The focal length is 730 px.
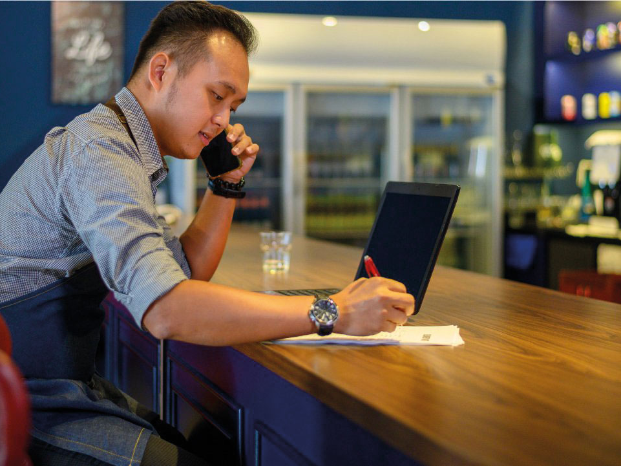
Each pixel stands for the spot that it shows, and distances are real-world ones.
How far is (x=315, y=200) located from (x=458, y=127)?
50.9 inches

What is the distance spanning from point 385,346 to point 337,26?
14.2 ft

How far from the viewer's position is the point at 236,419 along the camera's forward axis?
1425 mm

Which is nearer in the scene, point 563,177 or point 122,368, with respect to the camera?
point 122,368

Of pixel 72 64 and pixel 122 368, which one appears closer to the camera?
pixel 122 368

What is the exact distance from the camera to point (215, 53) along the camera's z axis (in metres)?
1.47

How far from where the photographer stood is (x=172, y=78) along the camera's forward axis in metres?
1.48

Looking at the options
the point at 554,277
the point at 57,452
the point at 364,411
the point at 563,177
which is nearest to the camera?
the point at 364,411

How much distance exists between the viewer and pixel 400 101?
17.9 ft

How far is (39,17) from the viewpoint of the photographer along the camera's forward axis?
16.5ft

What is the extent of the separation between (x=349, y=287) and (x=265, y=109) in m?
4.30

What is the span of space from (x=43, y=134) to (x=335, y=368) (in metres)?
4.43

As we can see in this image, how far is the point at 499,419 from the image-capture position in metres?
0.82

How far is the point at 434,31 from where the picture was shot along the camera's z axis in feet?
17.5

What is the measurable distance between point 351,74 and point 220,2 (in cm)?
110

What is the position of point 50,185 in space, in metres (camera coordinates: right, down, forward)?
(-0.46, -0.08, 1.29)

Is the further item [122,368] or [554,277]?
[554,277]

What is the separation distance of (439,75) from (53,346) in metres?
4.57

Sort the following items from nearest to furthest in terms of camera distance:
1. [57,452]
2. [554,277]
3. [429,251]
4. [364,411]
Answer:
1. [364,411]
2. [57,452]
3. [429,251]
4. [554,277]

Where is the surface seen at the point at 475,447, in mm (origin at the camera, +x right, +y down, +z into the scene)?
(169, 219, 742)

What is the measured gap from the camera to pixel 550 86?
5784 mm

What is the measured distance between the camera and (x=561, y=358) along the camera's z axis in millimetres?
1118

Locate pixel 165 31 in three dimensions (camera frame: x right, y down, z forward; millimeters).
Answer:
(-299, -415, 1516)
